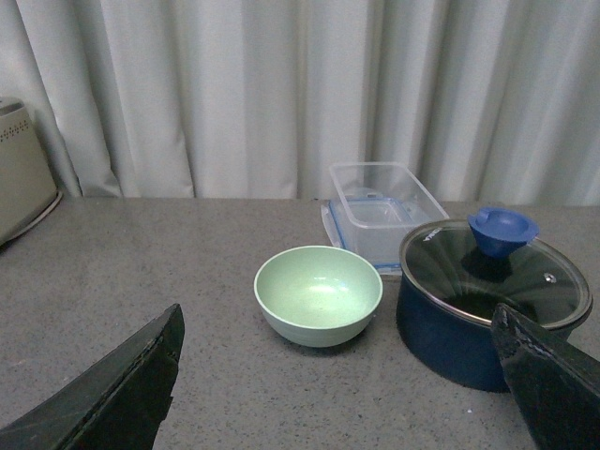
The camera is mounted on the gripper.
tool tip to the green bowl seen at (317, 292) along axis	11.0 inches.
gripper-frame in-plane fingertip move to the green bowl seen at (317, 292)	Right: 0.5 inches, then down: 8.9 inches.
